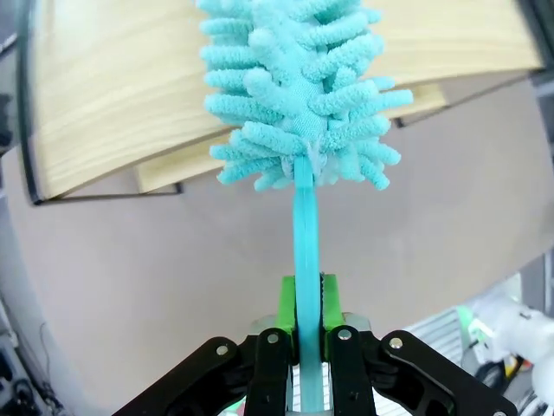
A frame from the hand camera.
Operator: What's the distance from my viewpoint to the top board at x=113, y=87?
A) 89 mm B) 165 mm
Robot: B) 165 mm
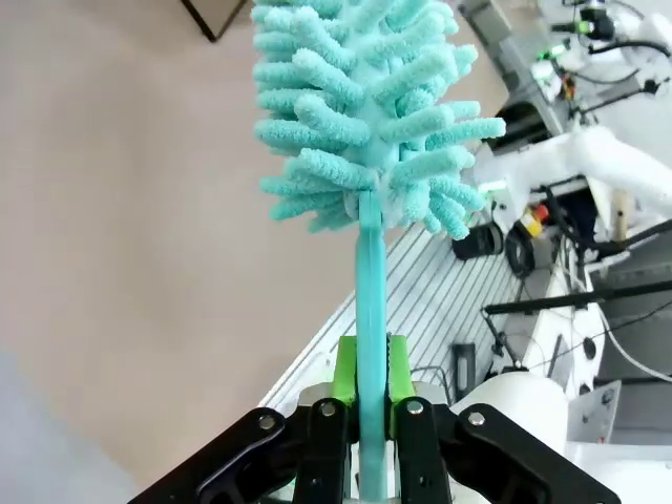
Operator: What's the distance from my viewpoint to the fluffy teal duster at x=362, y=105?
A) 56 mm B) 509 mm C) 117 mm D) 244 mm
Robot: C) 117 mm
